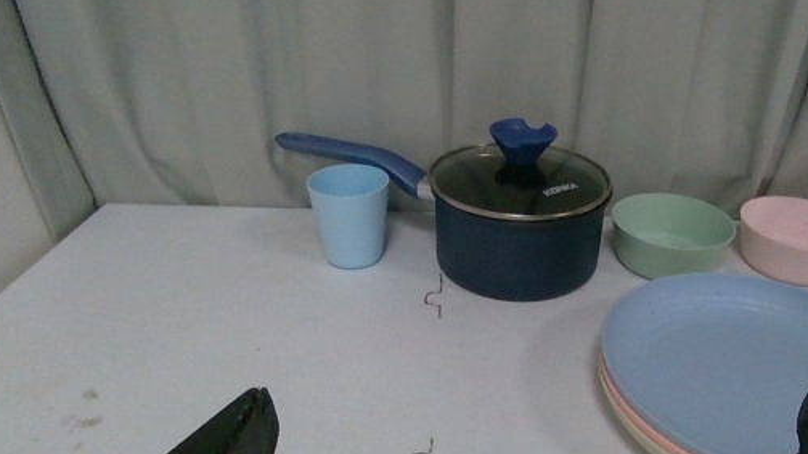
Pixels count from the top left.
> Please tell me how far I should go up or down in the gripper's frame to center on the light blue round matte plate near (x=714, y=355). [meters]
0.248 meters down
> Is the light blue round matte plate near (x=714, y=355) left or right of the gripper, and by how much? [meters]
0.188 meters right
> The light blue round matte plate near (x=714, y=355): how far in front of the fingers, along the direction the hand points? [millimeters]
321 millimeters
